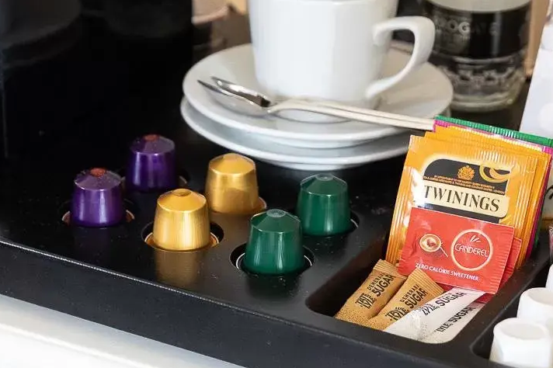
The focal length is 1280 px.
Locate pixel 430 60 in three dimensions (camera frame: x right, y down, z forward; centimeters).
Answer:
(12, -9, 96)

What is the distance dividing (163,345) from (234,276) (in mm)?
55

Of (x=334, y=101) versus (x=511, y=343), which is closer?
(x=511, y=343)

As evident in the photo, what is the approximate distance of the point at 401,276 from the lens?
2.36 feet

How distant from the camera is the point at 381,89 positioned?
0.85 meters

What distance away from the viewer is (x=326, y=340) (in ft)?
2.11

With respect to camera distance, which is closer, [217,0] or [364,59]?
[364,59]

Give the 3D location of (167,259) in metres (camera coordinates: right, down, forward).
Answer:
(-0.06, 0.04, 0.71)

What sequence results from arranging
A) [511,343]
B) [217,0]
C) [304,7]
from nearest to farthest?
[511,343]
[304,7]
[217,0]

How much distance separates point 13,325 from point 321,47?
266 millimetres

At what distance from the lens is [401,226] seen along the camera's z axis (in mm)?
731

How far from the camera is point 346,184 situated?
31.1 inches

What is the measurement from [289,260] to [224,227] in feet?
0.21

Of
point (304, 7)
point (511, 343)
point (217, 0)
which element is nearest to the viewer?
point (511, 343)

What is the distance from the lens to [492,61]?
3.06 ft

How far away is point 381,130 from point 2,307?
27 centimetres

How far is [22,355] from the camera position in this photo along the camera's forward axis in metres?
0.71

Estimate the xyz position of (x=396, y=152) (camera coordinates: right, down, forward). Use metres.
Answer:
(0.08, -0.02, 0.83)

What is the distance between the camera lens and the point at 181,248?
2.37 ft

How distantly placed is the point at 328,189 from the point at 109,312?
145mm

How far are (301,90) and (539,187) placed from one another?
0.20 metres

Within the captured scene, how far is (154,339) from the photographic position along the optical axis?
0.70 metres
